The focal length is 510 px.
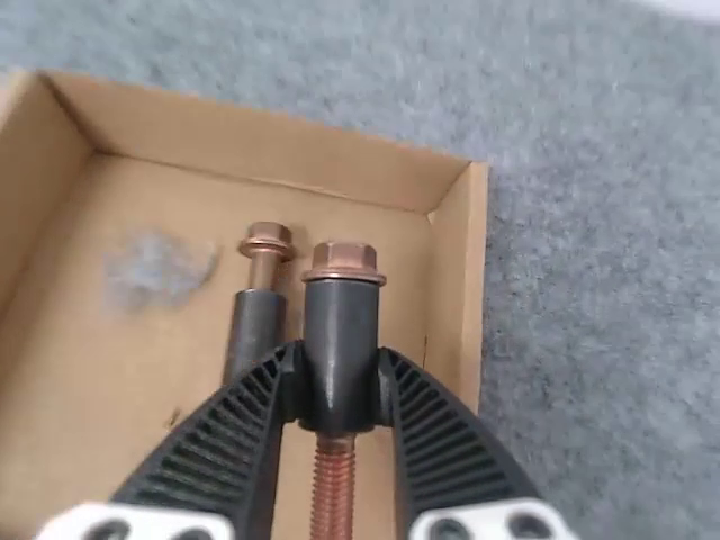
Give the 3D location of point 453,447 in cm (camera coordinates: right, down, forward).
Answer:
(1.8, 3.3, 9.3)

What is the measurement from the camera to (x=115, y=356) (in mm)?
216

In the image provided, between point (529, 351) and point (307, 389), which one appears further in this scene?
point (529, 351)

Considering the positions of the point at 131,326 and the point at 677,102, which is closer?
the point at 131,326

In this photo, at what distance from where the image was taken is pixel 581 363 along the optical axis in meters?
0.249

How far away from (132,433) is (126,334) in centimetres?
4.1

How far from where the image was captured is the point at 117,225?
0.780 feet

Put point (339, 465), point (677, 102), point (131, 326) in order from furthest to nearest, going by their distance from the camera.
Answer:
point (677, 102)
point (131, 326)
point (339, 465)

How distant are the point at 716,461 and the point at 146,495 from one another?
261mm

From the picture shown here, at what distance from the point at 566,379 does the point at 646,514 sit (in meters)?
0.065

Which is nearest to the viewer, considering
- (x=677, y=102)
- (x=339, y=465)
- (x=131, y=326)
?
(x=339, y=465)

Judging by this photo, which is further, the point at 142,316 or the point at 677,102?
the point at 677,102

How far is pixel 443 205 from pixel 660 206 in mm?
140

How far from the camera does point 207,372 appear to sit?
0.711ft

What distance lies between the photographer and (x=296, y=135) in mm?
224

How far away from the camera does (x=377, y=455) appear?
0.691ft

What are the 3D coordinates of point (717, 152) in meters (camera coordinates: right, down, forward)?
(0.219, -0.069, 0.307)

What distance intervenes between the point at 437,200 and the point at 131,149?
0.152m

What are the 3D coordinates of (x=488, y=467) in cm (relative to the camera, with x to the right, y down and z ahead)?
(2.3, 3.5, 8.8)

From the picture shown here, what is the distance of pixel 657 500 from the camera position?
0.745 ft

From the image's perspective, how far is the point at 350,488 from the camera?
0.120 meters

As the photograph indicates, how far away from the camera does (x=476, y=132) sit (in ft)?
0.982

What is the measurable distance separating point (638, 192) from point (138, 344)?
27.8cm
